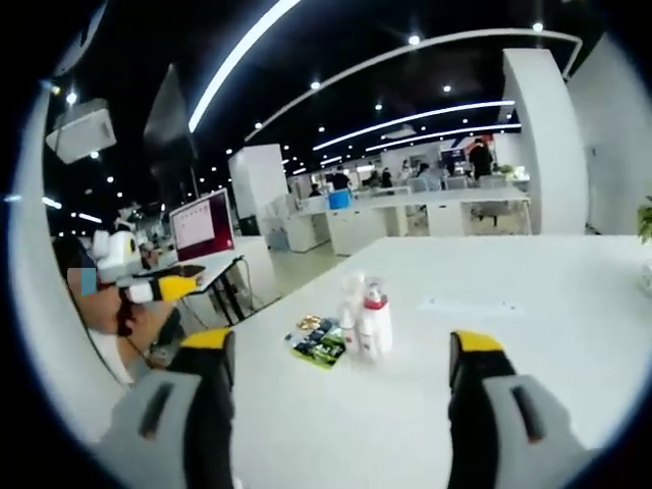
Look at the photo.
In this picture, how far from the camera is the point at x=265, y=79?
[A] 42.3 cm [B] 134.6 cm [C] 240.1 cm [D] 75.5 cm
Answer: [C] 240.1 cm
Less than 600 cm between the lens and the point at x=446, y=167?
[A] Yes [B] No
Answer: [A] Yes
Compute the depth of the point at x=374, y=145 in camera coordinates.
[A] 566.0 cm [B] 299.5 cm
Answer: [A] 566.0 cm
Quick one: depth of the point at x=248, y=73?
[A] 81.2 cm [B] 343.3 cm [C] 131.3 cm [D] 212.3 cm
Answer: [D] 212.3 cm
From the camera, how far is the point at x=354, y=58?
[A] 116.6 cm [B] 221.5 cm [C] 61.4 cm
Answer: [B] 221.5 cm
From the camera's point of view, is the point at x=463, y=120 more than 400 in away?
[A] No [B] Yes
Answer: [A] No
